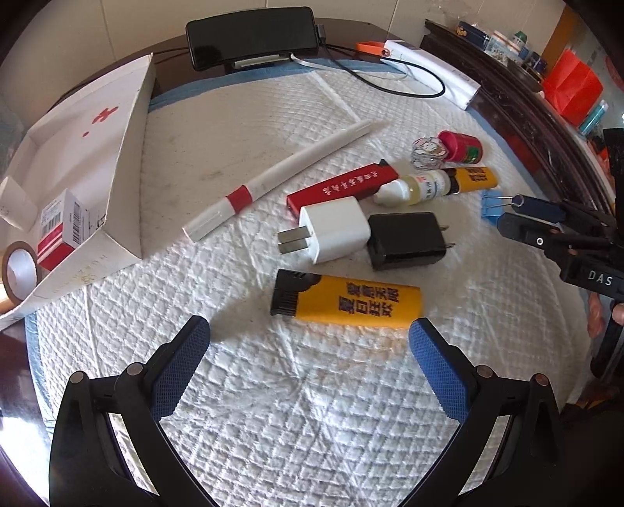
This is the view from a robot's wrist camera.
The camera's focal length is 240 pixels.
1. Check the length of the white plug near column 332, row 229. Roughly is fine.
4 centimetres
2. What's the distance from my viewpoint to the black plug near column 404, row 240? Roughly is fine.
12 centimetres
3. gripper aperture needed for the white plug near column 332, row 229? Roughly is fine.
3 centimetres
